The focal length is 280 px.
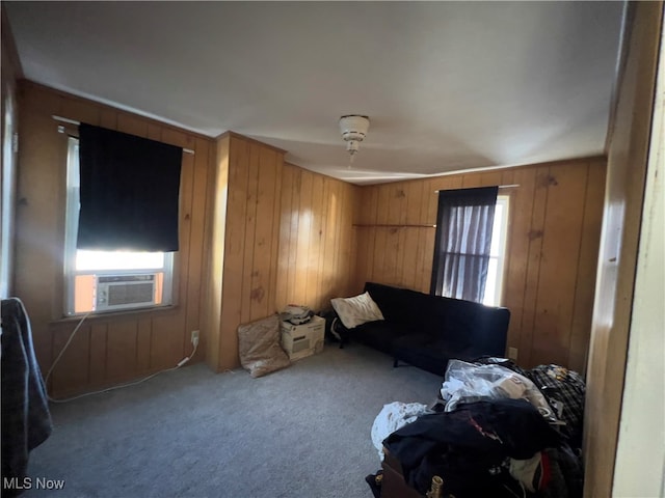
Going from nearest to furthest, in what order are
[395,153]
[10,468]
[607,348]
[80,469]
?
[607,348] < [10,468] < [80,469] < [395,153]

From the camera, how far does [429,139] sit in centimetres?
233

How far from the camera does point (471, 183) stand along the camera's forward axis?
3.34m

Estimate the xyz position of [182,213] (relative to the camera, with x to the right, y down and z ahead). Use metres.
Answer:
(-1.42, -0.34, 2.62)

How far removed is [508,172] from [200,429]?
3.75 metres

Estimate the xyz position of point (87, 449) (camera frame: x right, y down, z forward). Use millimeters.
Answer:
(-1491, 1225, 1684)

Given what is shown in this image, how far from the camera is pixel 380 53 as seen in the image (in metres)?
1.31

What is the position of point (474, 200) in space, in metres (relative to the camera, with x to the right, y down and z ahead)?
(1.66, -0.56, 3.23)

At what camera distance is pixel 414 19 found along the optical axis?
1099 mm

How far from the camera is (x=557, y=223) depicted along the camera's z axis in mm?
2779

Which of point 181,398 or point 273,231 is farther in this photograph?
point 273,231

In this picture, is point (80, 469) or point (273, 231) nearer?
point (80, 469)

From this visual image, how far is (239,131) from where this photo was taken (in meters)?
2.51

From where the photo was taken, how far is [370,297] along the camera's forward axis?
3.87 m

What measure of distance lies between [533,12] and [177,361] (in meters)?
3.43

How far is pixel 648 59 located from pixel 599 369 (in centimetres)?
110

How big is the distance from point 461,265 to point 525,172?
1190 mm

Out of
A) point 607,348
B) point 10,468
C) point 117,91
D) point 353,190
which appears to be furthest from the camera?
point 353,190

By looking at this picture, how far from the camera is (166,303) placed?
260 centimetres

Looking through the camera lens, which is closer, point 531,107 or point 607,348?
point 607,348

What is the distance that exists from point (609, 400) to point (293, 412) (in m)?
2.02

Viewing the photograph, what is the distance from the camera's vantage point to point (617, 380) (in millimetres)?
553

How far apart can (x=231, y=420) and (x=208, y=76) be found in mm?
2316
